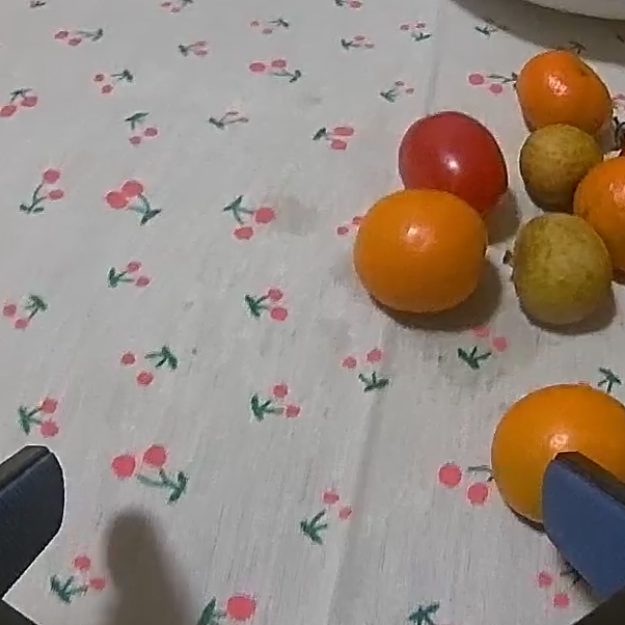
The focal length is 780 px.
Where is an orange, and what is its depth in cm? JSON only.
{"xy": [423, 243], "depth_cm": 19.3}
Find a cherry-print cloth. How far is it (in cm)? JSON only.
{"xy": [71, 200], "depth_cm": 23.6}
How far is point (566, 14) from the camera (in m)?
0.303
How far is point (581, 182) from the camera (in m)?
0.214
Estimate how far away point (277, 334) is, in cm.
20.9
